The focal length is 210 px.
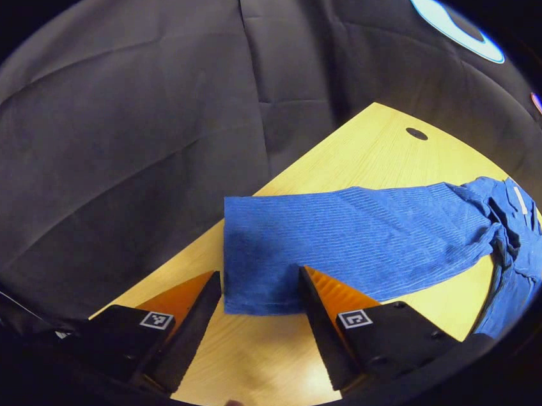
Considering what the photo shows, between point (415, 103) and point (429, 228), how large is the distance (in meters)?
0.44

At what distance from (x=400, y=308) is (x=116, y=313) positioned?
0.14 metres

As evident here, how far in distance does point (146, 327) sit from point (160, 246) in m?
0.61

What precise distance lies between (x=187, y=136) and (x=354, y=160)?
39.4cm

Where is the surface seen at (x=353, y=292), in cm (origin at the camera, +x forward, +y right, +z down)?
(10.5, 5.0, 6.1)

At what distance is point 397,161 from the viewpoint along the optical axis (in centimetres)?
29.2

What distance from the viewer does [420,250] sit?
0.17m

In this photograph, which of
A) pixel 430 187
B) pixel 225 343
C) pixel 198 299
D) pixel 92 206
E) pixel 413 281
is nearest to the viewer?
pixel 198 299

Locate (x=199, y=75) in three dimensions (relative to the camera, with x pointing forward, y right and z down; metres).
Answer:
(0.373, -0.164, -0.347)

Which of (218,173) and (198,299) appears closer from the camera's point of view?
(198,299)

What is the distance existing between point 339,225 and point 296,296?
0.09 metres

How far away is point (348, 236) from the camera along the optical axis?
0.19 metres

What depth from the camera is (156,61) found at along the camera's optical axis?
28.5cm

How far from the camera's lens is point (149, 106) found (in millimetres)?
346

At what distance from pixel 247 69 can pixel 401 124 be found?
0.43 meters

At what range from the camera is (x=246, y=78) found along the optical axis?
1.508ft

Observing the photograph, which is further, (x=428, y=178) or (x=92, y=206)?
(x=92, y=206)

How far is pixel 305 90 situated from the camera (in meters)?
0.53

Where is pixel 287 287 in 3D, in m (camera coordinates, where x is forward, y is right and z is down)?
(0.156, 0.014, 0.080)

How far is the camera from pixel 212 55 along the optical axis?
357 mm

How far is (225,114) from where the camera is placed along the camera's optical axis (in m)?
0.49

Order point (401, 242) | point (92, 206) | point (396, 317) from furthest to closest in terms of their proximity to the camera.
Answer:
point (92, 206) → point (401, 242) → point (396, 317)

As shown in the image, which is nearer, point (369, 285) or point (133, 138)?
point (369, 285)
